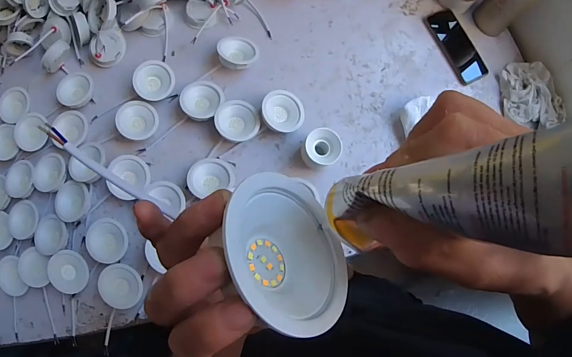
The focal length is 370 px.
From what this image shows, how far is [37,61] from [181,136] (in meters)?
0.364

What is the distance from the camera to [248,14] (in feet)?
2.051

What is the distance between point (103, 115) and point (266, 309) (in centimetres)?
58.2

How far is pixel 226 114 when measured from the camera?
0.568 metres

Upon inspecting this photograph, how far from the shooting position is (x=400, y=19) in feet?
2.150

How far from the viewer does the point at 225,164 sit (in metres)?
0.586

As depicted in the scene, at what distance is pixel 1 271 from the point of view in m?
0.499

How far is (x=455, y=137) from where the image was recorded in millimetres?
116

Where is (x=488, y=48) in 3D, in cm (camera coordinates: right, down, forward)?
(44.1, -27.4, 66.6)

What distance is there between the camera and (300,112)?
0.594 metres

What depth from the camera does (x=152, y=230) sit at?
15.4 centimetres

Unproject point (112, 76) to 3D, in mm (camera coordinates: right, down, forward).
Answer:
(-324, -179, 601)

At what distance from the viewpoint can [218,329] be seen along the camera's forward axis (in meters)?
0.122

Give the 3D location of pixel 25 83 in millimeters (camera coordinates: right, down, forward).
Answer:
(-532, -172, 579)
